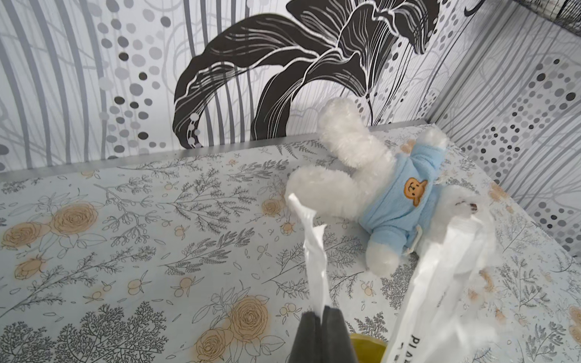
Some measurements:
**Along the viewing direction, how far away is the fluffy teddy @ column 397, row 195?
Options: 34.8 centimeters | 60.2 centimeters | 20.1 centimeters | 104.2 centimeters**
34.8 centimeters

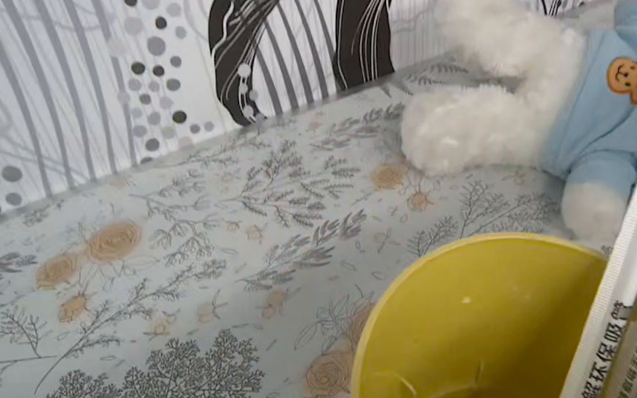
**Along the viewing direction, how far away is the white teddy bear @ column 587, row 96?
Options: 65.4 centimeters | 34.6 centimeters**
34.6 centimeters

